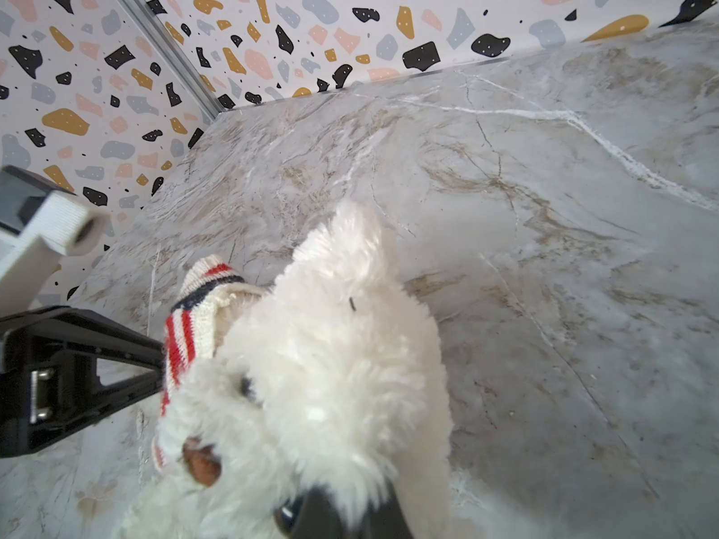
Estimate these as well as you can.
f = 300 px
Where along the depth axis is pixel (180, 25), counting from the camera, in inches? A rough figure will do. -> That's 23 in.
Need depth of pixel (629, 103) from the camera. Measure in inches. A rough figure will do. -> 11 in from the camera.
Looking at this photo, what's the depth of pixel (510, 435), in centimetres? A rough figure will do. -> It's roughly 19 cm from the lens.
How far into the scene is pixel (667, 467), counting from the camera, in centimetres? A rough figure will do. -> 16 cm from the camera.
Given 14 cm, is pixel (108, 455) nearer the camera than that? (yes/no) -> no
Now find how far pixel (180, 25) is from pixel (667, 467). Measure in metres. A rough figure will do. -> I get 0.87 m.
